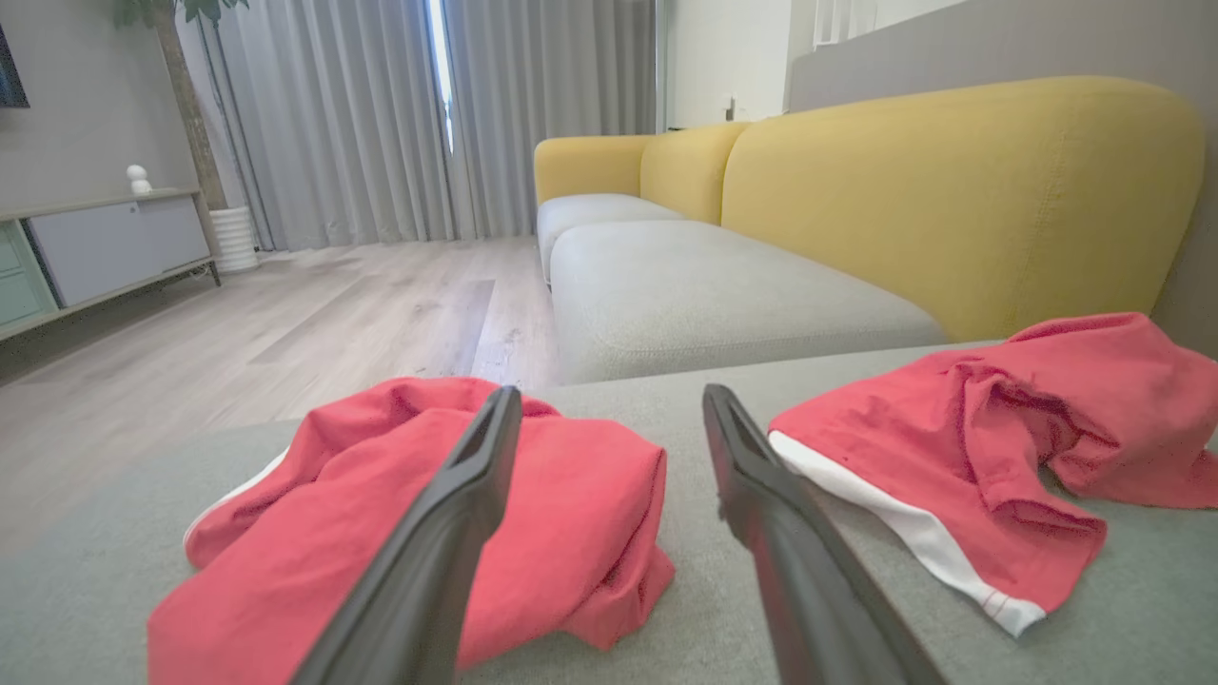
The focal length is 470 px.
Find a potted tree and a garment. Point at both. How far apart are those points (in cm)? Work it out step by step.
Potted tree: at (230, 225), depth: about 248.7 cm
Garment: at (1085, 401), depth: about 25.1 cm
Gap in the image plane: about 247.5 cm
Depth gap = 248.7 - 25.1 = 223.6 cm
Straight-line distance = sqrt(gap in the image plane^2 + depth gap^2) = sqrt(247.5^2 + 223.6^2) = 333.5 cm
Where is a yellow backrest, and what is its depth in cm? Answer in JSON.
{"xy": [995, 198], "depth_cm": 64.7}
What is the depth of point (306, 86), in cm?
290.9
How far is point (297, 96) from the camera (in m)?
2.924
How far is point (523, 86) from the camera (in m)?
3.106
